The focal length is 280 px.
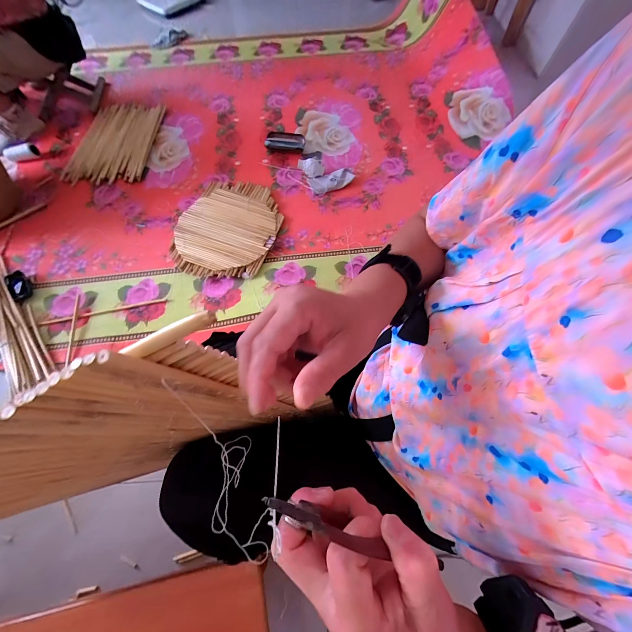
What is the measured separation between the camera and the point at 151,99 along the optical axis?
116.2 cm

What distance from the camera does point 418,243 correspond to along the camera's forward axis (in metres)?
0.319

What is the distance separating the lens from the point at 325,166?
1.004 metres

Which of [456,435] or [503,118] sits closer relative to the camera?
[456,435]

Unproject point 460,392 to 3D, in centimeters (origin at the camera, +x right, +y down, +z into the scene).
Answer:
(12.8, 6.9, 24.9)

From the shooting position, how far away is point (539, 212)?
0.668 feet

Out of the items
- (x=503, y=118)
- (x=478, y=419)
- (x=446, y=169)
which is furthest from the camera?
(x=503, y=118)

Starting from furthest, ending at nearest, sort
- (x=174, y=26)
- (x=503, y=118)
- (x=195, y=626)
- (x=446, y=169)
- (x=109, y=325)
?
(x=174, y=26) → (x=503, y=118) → (x=446, y=169) → (x=109, y=325) → (x=195, y=626)

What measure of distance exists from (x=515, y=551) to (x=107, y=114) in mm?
1699

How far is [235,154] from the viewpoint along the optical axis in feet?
3.430

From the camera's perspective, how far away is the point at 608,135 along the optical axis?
16.4 centimetres

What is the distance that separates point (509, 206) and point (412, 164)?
97.3 cm

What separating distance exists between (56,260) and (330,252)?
888 millimetres

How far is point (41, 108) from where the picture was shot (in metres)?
1.159

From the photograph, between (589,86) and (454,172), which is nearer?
(589,86)

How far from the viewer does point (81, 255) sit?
91.0 cm

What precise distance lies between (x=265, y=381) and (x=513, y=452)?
188 millimetres

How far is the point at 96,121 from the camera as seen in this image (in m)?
1.143

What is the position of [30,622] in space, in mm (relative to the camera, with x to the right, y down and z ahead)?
(-404, 434, 395)

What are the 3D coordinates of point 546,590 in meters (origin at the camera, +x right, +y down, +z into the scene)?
(0.169, 0.202, 0.205)

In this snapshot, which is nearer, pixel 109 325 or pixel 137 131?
pixel 109 325

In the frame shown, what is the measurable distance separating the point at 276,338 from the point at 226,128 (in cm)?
116.1

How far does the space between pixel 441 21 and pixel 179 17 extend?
125.1 centimetres
